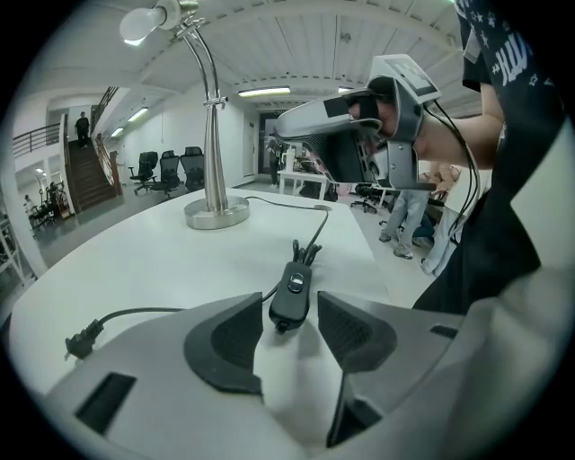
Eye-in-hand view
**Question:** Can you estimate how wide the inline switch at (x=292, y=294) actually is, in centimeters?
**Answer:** 2.5

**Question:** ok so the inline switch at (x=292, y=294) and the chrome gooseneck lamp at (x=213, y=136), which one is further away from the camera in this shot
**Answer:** chrome gooseneck lamp

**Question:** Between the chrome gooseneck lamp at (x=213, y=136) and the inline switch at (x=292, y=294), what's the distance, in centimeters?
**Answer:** 29.9

